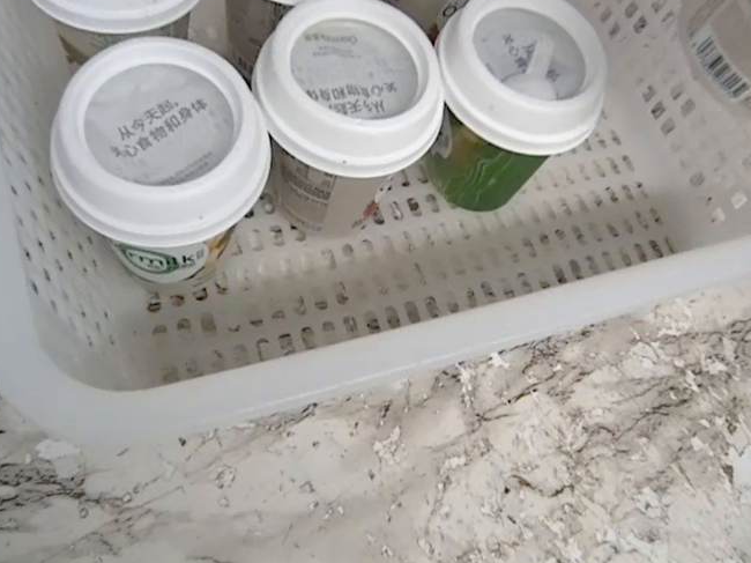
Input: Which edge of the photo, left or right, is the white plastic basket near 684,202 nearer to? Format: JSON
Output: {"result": "right"}
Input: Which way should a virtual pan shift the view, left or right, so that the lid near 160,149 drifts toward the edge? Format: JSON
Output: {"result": "right"}
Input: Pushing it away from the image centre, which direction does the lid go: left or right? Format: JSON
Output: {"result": "left"}
